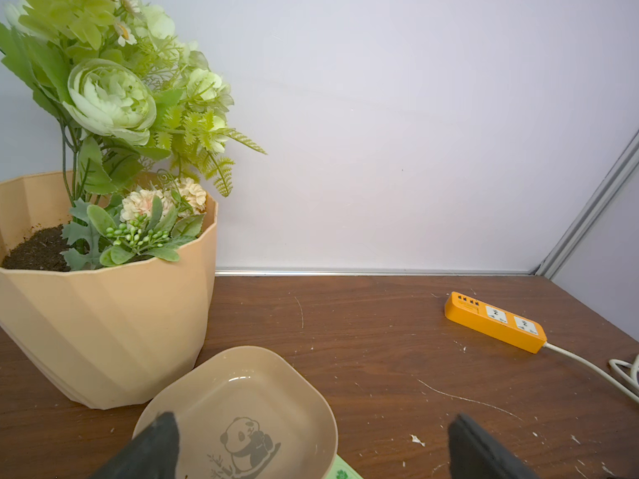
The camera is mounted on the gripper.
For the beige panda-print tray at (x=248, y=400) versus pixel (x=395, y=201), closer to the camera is the beige panda-print tray at (x=248, y=400).
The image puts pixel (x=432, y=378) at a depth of 39.3 cm.
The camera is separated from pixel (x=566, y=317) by 61.9 cm.
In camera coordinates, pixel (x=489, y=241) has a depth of 67.7 cm.
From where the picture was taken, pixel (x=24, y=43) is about 16.1 cm away.
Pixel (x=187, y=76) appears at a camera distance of 24.9 cm.
